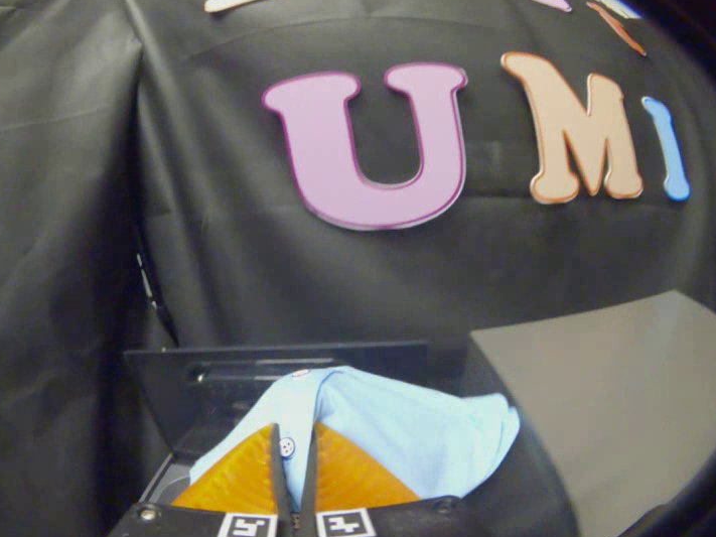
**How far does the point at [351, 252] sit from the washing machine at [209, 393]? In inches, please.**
11.5 in.

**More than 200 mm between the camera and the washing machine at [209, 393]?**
Yes.

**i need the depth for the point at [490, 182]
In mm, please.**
448 mm.

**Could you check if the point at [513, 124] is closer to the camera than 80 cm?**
Yes.

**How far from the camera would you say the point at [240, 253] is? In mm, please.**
484 mm.

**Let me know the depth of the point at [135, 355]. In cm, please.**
27.9 cm.

